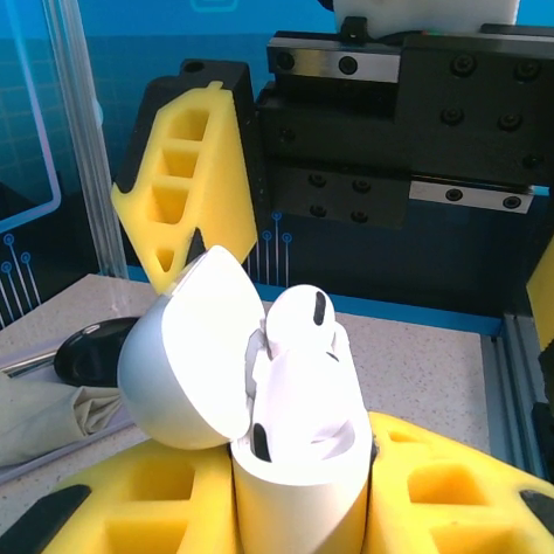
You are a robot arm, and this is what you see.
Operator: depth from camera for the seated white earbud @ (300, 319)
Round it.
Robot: 3 in.
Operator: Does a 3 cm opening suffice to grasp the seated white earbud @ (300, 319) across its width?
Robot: Yes.
